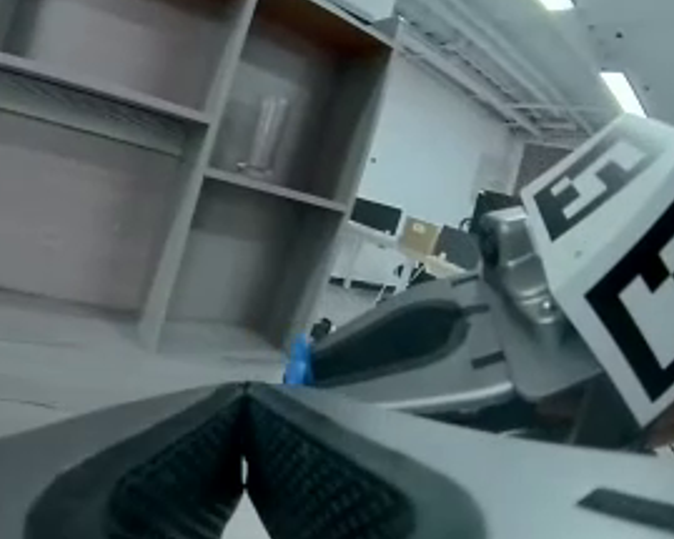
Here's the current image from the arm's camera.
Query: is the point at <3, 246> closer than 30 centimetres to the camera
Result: no
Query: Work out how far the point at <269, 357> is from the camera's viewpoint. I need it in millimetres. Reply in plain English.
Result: The point at <269, 357> is at a depth of 638 millimetres.
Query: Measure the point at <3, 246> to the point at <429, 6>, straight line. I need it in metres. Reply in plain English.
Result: A straight line from the point at <3, 246> to the point at <429, 6> would be 3.566 metres long.
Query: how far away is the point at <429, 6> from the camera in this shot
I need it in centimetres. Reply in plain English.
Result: The point at <429, 6> appears at a camera distance of 284.7 centimetres.
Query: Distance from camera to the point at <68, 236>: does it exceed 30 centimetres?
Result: yes
